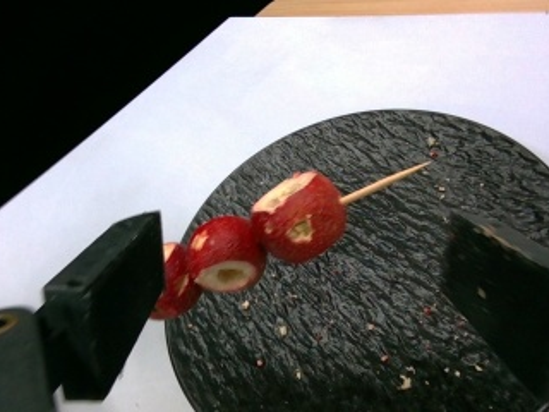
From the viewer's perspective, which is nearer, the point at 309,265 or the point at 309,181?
the point at 309,181

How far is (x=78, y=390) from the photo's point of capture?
2.64 inches

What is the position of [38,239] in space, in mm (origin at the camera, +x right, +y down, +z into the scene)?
(-238, 34, 372)

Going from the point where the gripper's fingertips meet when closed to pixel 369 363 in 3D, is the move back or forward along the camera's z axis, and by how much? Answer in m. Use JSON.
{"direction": "forward", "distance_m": 0.049}

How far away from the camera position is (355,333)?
173mm

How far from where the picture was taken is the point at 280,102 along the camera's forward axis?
1.149 feet

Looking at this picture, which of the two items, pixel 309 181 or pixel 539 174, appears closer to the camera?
pixel 309 181

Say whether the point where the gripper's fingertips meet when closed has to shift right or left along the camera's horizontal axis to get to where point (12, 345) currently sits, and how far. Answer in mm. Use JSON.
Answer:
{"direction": "left", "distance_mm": 47}

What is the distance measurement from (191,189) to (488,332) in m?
0.267

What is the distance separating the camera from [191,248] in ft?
0.410

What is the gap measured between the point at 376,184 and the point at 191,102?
292 millimetres

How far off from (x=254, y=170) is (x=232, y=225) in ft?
0.520

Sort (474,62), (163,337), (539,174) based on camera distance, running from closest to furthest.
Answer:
(539,174) → (163,337) → (474,62)

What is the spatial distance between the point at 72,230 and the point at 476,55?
379 millimetres

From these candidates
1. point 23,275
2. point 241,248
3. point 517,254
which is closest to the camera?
point 517,254

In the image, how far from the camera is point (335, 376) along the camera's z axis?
0.163 m

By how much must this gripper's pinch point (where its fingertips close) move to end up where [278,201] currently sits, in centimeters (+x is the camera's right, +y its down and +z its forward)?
(-0.7, -0.8, -1.4)

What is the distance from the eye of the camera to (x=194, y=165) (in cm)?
34.0

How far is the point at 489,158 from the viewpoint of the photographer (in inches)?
7.55

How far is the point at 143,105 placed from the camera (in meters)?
0.484

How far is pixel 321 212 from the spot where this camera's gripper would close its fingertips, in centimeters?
1.6

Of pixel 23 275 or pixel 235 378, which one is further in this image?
pixel 23 275

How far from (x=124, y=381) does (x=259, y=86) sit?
0.959ft

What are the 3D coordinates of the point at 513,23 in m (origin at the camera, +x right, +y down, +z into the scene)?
(0.183, -0.140, 0.284)

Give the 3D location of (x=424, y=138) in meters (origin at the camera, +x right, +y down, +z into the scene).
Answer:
(0.089, -0.040, 0.220)

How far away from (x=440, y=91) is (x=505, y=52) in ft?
0.179

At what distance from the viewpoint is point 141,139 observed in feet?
1.382
